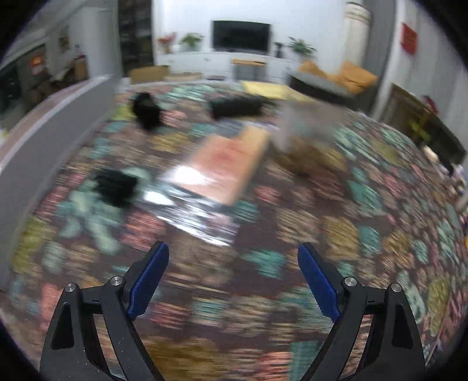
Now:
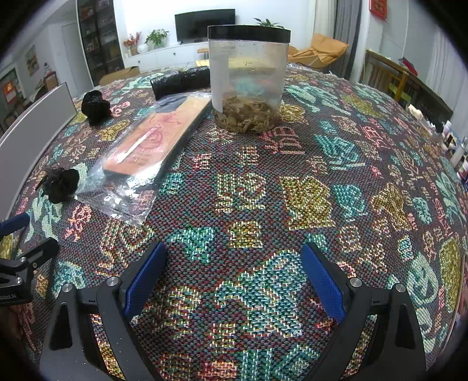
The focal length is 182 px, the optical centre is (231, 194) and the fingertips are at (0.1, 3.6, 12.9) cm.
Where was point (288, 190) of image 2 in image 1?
[329, 228]
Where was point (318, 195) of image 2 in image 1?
[349, 234]
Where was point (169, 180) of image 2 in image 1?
[242, 208]
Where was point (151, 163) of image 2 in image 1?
[226, 189]
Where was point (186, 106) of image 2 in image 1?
[249, 136]
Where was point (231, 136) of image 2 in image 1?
[287, 174]
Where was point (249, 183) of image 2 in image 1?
[302, 219]
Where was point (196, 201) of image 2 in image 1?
[266, 229]
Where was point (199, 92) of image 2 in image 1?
[256, 122]
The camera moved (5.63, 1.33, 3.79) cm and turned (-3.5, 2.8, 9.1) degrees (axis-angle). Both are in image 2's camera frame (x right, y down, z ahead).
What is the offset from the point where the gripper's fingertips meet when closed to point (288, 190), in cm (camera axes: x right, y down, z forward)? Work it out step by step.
In image 1: (329, 228)
Lens distortion: too large to triangulate
Depth by eye ≈ 14.4 cm
Right of the camera ≈ 4.7 cm
Down from the camera ≈ -0.3 cm
Offset = (right, down, depth) − fingertips = (4.7, -0.3, 14.4) − (0.1, 3.6, 12.9) = (4.6, -3.9, 1.5) cm
Is that point where the fingertips would close? no
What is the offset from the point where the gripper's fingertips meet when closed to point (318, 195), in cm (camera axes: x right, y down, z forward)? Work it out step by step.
In image 1: (349, 234)
Lens distortion: too large to triangulate
Depth by eye ≈ 14.1 cm
Right of the camera ≈ 7.4 cm
Down from the camera ≈ 0.1 cm
Offset = (right, down, depth) − fingertips = (7.4, 0.1, 14.1) − (0.1, 3.6, 12.9) = (7.3, -3.5, 1.2) cm
Is that point where the fingertips would close? no
